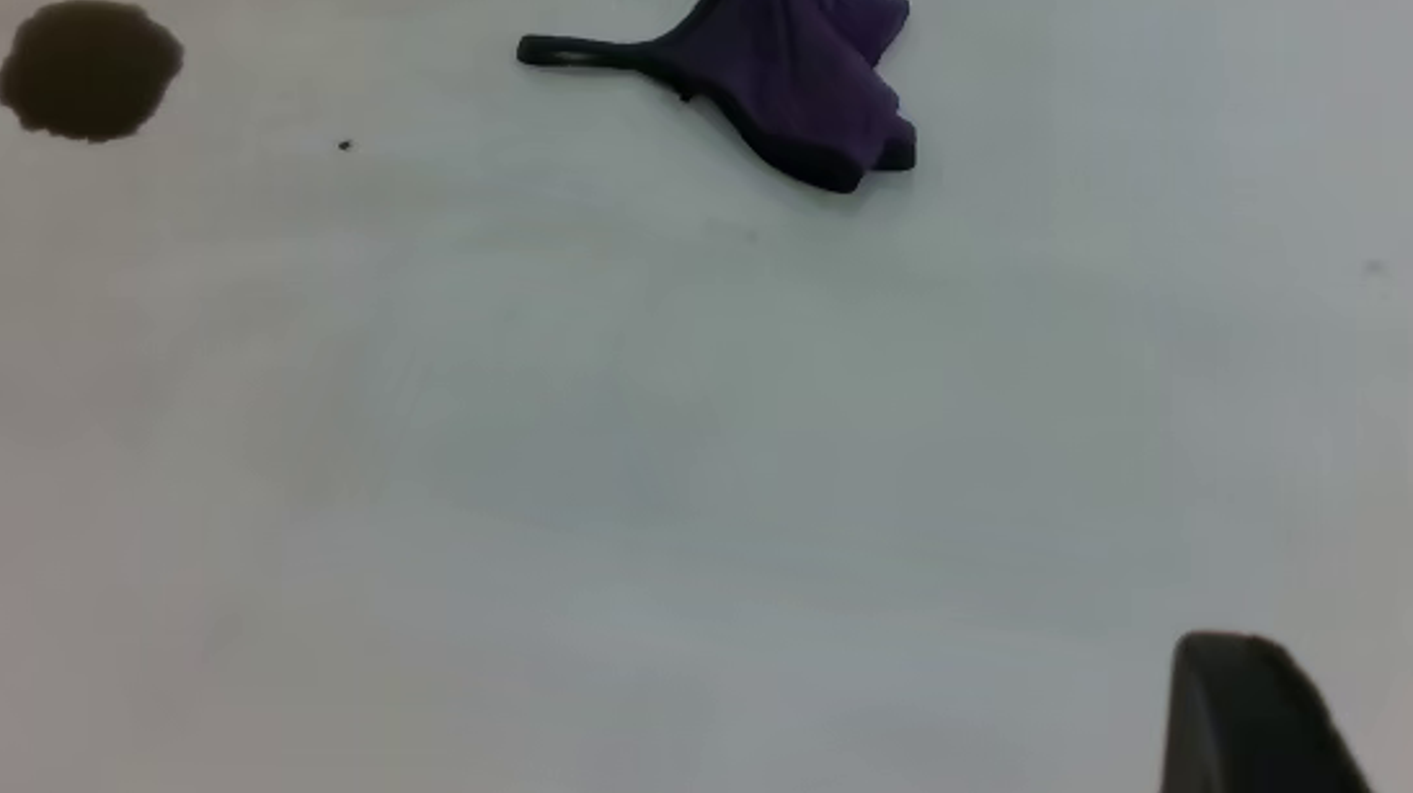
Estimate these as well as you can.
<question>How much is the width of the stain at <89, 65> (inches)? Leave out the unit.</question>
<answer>2.4</answer>
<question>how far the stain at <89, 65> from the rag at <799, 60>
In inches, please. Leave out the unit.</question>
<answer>10.4</answer>
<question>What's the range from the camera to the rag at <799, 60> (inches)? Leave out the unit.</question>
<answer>23.0</answer>
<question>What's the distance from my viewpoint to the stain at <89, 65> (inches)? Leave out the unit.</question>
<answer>23.2</answer>
